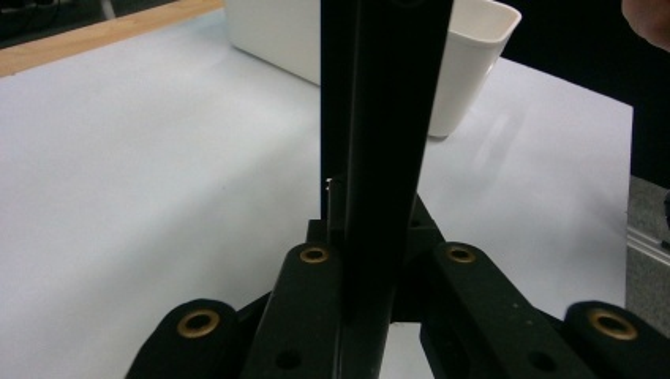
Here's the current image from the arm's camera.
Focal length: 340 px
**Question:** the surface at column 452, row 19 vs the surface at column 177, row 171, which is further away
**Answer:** The surface at column 452, row 19.

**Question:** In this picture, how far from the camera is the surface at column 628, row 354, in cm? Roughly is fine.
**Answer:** 5 cm.

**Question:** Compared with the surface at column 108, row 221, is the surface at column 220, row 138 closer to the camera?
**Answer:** No.

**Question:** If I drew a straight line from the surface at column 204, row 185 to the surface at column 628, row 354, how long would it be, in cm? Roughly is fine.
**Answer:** 24 cm.

